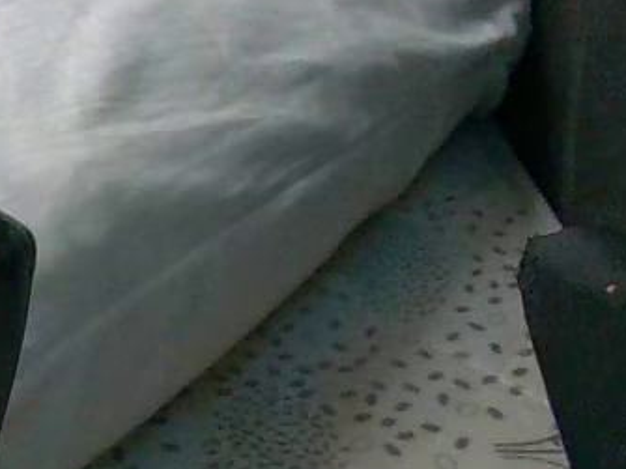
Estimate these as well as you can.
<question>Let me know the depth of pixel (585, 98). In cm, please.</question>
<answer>49.6</answer>
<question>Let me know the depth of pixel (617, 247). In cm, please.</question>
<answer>9.1</answer>
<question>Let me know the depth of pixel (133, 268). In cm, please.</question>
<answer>25.7</answer>
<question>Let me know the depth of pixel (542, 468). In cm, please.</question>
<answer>35.5</answer>
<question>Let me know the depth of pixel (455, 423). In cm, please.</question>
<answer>36.9</answer>
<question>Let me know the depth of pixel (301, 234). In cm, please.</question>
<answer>34.6</answer>
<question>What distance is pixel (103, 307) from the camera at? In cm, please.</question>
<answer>24.5</answer>
